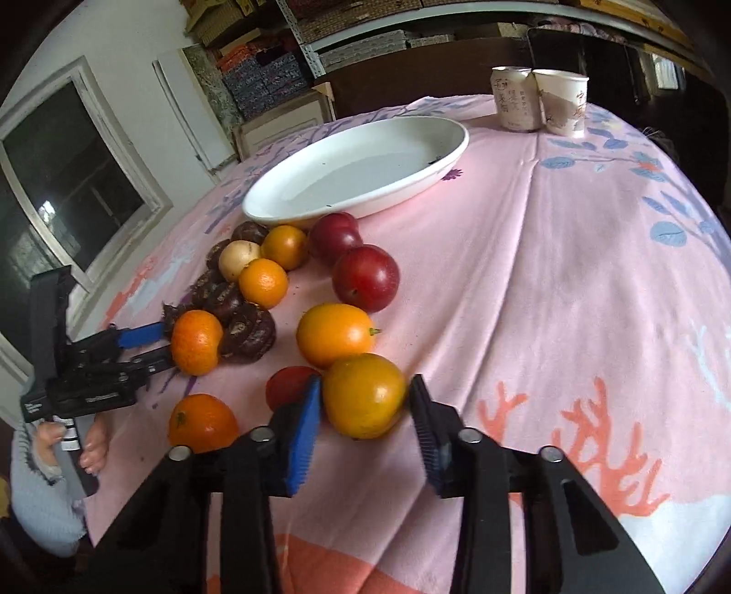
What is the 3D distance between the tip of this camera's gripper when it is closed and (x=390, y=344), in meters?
0.029

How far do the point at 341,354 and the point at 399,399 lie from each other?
0.116ft

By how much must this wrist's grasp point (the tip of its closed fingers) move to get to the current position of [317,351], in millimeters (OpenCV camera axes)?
(-25, -18, 1)

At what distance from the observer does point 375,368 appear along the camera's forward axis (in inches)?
4.37

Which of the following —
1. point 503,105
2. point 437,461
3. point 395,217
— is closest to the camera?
point 437,461

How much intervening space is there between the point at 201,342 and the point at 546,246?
0.754ft

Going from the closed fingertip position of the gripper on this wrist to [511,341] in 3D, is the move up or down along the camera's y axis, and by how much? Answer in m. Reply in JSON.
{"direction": "up", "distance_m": 0.022}

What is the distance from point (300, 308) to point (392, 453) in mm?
119

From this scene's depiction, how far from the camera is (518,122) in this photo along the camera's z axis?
26.0cm

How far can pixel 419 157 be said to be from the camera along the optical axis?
270 millimetres

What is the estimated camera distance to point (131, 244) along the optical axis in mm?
974

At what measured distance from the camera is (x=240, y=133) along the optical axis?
1.211m

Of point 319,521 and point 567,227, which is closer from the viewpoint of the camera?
point 319,521

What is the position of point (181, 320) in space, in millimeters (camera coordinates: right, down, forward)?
(-129, 6, 164)

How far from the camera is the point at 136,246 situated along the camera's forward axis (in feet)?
3.169

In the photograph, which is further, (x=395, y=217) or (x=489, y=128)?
(x=489, y=128)

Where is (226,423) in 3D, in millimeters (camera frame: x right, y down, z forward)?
(-75, 60, 129)

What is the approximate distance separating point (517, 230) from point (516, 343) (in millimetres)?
88

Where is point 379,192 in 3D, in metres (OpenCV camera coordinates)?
(0.009, -0.083, 0.184)

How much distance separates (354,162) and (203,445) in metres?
0.338

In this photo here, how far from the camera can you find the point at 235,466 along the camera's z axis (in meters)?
0.061

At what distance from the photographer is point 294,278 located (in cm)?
21.7

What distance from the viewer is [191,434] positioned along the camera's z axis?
0.373 ft

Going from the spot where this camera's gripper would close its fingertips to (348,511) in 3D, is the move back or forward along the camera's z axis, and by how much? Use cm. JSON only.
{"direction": "back", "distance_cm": 3.1}

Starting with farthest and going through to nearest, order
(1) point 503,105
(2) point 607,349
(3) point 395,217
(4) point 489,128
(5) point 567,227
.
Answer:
(4) point 489,128 > (1) point 503,105 > (3) point 395,217 > (5) point 567,227 > (2) point 607,349

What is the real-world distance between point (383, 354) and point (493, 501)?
0.101 m

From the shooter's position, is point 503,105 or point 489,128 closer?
point 503,105
